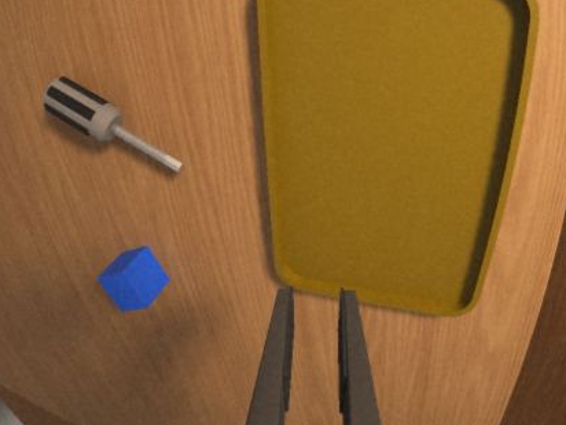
By my estimate, the tray at (392, 124) is 0.191 metres from the camera.
When the screwdriver at (96, 117) and the spot at (54, 307) are compared by camera distance, the farther is the spot at (54, 307).
From the lens, the block at (133, 279) is about 0.281 metres away.
Of the spot at (245, 132) and the spot at (340, 47), the one in front from the camera's view is the spot at (340, 47).
The photo places the spot at (133, 165) at a depth of 0.263 metres.
The distance between the lens and the spot at (225, 90) is 0.214 metres.
Relative to the camera, the spot at (8, 43) sits at a depth of 0.248 metres.
